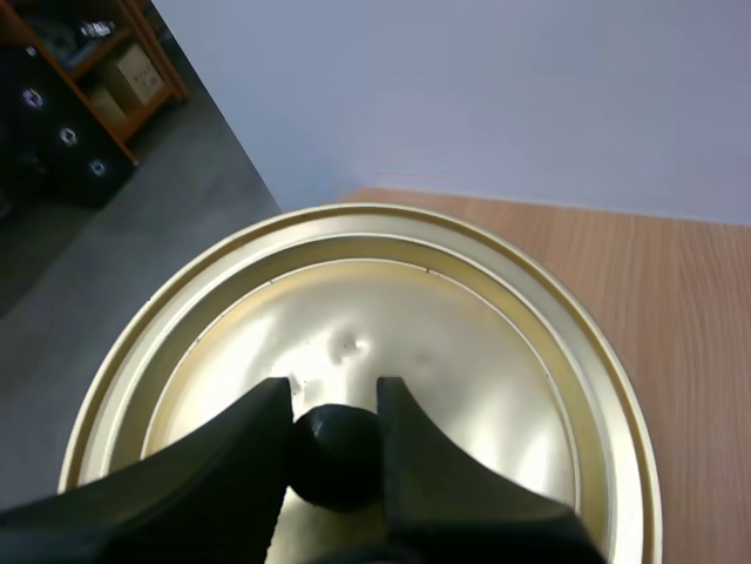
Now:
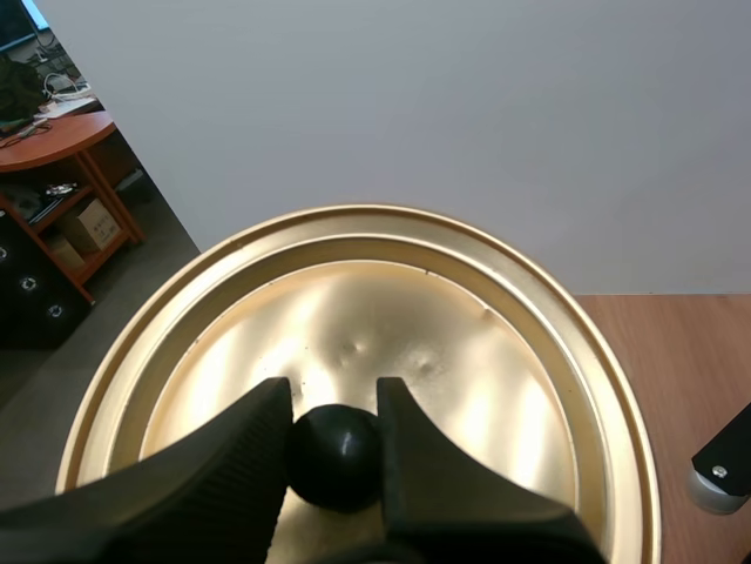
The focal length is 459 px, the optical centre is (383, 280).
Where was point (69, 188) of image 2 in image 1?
[106, 28]
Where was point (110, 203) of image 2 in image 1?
[151, 51]
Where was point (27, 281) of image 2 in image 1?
[66, 133]
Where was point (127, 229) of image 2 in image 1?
[170, 83]
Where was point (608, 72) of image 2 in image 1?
out of view
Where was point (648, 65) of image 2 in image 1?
out of view
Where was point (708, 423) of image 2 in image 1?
out of view
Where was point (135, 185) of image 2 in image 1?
hidden
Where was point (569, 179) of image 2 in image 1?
out of view
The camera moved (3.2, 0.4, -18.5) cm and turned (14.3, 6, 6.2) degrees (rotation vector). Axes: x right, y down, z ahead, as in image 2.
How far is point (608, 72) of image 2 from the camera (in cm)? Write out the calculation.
In image 1: out of view, so can't triangulate
Depth by eye ≈ 39.6 cm
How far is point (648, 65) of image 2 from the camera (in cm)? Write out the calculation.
In image 1: out of view, so can't triangulate
Depth by eye ≈ 38.6 cm
